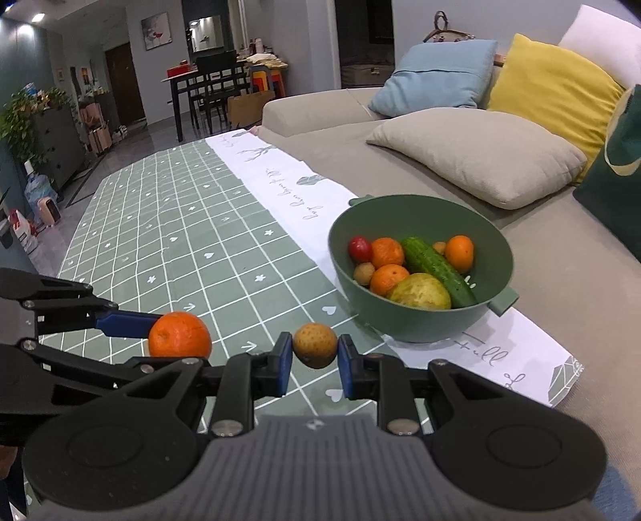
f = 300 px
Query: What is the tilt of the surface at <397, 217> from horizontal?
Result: Approx. 69°
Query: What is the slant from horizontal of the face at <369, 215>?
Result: Approx. 68°
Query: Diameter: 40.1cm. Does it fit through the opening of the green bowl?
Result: No
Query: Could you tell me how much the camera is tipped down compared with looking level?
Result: Approx. 39°
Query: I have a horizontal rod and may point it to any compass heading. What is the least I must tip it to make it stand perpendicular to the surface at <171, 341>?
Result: Approx. 67°
